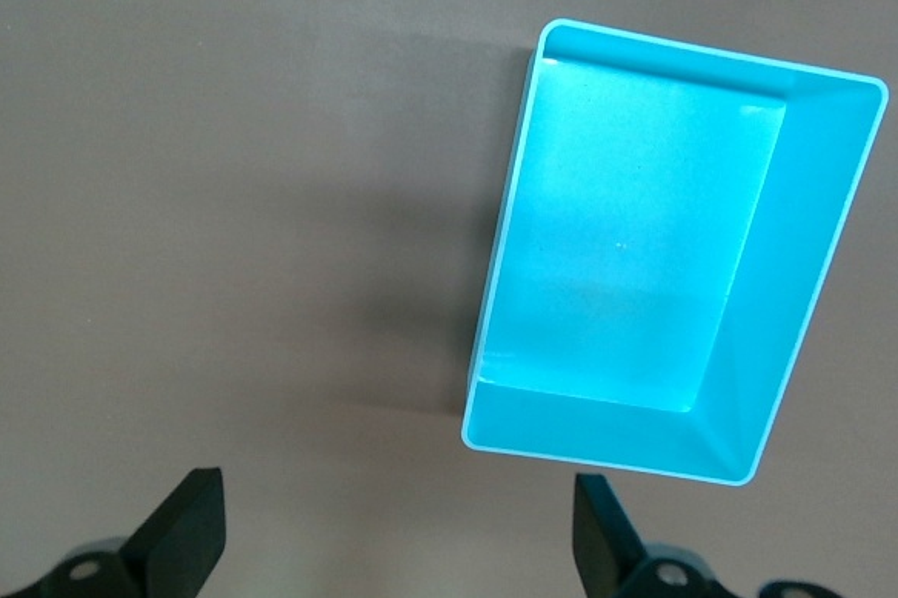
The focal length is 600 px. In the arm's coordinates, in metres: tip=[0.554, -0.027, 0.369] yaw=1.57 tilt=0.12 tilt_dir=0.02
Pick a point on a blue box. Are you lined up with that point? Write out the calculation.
Blue box: pixel (683, 176)
Where the gripper would land: (425, 240)
Gap right in the picture ≈ 0.220 m
Gap up in the picture ≈ 0.053 m
Picture right, in the arm's axes = (cos(yaw), sin(yaw)) = (cos(1.57), sin(1.57)) = (0.001, 1.000)
Picture up, in the arm's axes = (-sin(yaw), cos(yaw)) = (-1.000, 0.001)
Move = gap right × picture right + gap up × picture up = 0.220 × (0.001, 1.000) + 0.053 × (-1.000, 0.001) = (-0.053, 0.220) m
Goal = tip + move = (0.554, -0.027) + (-0.053, 0.220) = (0.501, 0.193) m
Distance to move = √((-0.053)² + 0.220²) = 0.226 m
Lined up (within 0.02 m)? 0.226 ≥ 0.02, so no
